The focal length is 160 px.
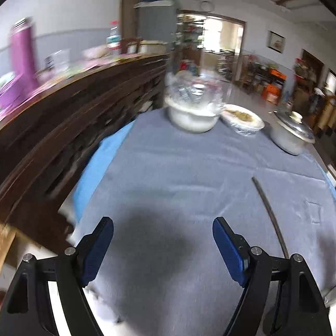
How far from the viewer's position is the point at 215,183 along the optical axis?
0.35 m

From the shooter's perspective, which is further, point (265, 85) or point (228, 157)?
point (265, 85)

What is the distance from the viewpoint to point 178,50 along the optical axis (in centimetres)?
280.6

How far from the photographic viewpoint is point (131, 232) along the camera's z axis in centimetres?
25.1

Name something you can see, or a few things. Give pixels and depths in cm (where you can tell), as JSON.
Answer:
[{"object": "dark carved sideboard", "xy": [54, 124], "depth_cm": 22.2}, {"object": "purple flask", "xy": [24, 56]}, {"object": "grey tablecloth", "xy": [175, 186], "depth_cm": 33.1}, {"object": "covered dish", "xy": [243, 120], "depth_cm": 57.3}, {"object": "lidded metal pot", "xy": [291, 134], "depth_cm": 41.9}, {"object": "single dark chopstick", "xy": [270, 214], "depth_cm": 29.2}]

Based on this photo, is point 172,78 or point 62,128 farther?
point 172,78

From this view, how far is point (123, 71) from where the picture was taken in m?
0.39

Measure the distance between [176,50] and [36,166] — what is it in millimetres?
3416

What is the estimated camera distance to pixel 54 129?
0.749ft

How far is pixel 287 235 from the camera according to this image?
253 millimetres

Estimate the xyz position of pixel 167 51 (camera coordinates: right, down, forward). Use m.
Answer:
(0.006, -1.902, 2.091)

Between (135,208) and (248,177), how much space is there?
11.19 inches

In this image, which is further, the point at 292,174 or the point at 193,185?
the point at 292,174

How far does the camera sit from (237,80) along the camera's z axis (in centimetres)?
369.5

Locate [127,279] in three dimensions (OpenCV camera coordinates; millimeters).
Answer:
(-61, 170, 193)

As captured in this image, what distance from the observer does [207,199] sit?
31.4 cm

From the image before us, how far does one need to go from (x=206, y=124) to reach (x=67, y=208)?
0.44 meters

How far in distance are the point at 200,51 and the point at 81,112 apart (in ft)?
14.93
